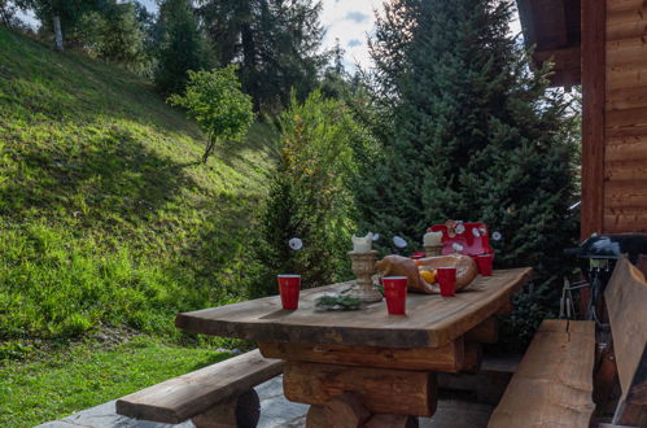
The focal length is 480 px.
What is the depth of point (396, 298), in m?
1.84
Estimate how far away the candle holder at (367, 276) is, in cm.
224.0
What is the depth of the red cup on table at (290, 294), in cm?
211.5
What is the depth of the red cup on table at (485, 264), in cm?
321.3
